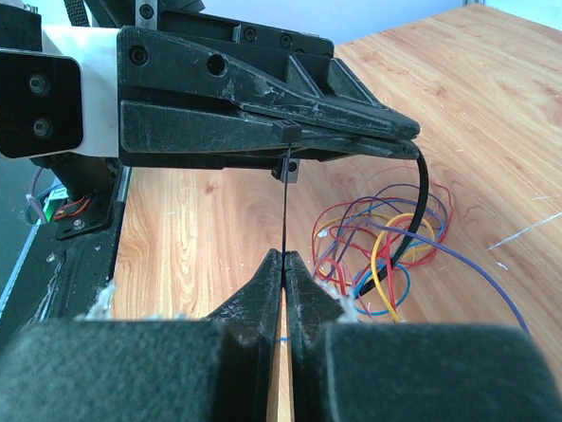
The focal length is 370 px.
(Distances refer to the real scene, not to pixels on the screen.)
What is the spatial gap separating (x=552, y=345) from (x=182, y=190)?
0.414 metres

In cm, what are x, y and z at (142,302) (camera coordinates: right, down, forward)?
(-13.5, 9.0, 36.1)

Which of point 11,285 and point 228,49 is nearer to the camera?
point 228,49

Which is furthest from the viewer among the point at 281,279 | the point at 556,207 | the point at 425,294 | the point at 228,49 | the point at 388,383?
the point at 556,207

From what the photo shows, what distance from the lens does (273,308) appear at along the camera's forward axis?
0.087 m

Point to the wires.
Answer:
[387, 236]

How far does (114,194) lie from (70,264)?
0.112m

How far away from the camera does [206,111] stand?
0.444 feet

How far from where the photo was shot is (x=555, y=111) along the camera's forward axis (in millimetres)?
430

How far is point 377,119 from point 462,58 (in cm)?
56.1

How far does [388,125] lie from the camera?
12.4 centimetres

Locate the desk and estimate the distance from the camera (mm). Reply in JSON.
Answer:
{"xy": [516, 108], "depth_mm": 452}

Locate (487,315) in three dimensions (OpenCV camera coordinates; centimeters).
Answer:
(15.6, 7.9, 27.4)

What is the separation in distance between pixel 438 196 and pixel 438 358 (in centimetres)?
37.3

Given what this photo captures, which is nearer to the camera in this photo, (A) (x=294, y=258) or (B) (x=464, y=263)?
(A) (x=294, y=258)

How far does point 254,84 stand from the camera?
0.439ft

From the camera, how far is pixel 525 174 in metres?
0.369

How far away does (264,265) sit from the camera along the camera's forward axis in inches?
4.89

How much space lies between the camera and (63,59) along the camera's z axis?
0.437ft
